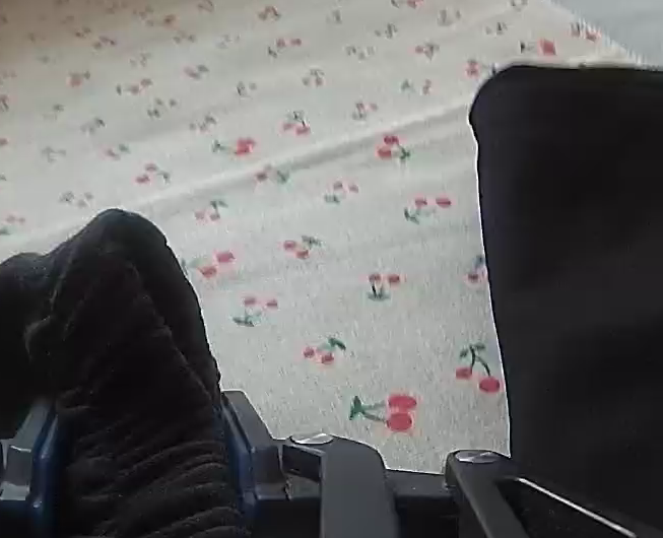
**Question:** What is the depth value of pixel column 407, row 215? Answer in inches.
**Answer:** approx. 10.0 inches

**Question:** which is deeper pixel column 411, row 173 or pixel column 491, row 144
**Answer:** pixel column 411, row 173

**Question:** Estimate how far from the lens pixel column 596, row 210 is. Answer in inches.
**Answer:** approx. 7.9 inches

**Question:** Check whether pixel column 578, row 145 lies at a greater depth than pixel column 91, row 109.
**Answer:** no

**Question:** Find the depth of pixel column 623, row 262. Answer in inches.
**Answer:** approx. 7.4 inches

